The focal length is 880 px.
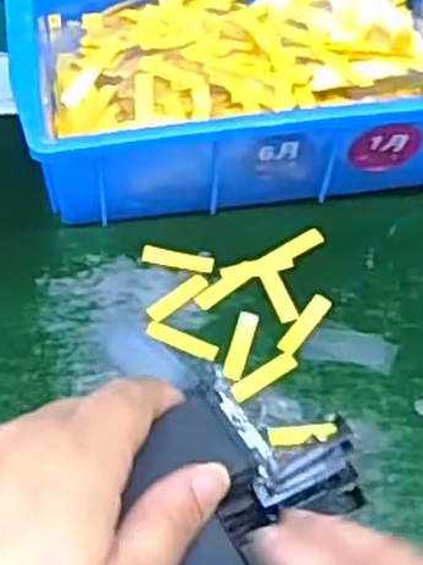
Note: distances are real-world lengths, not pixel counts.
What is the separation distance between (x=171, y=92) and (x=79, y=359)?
12.5 centimetres

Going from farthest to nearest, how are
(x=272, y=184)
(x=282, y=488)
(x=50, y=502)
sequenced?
1. (x=272, y=184)
2. (x=282, y=488)
3. (x=50, y=502)

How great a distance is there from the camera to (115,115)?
0.385m

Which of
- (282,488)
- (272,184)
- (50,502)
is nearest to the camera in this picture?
(50,502)

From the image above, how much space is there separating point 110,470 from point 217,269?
0.152 metres

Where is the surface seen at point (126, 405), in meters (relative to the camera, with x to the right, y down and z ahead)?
(-0.025, 0.037, 0.260)

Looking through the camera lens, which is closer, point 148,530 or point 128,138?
point 148,530

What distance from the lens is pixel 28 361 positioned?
0.349 metres

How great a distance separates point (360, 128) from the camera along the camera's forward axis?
1.187ft

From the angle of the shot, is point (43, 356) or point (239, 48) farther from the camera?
point (239, 48)

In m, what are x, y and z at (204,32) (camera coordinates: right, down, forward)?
(-0.004, -0.114, 0.404)

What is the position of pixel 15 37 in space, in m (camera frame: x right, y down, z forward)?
(-0.082, -0.102, 0.361)

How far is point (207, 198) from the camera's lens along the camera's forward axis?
0.377 m

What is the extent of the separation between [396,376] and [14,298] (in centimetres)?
15.8

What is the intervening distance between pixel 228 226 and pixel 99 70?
0.093 metres

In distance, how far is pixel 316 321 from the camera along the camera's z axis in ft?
1.202

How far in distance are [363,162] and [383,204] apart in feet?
0.099

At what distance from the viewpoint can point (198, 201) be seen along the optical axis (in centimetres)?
37.9

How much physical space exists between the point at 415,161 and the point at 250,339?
102 mm

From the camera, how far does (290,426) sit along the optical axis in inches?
13.44

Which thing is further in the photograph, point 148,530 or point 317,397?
point 317,397

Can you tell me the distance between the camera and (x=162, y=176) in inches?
14.19

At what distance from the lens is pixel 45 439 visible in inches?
9.25
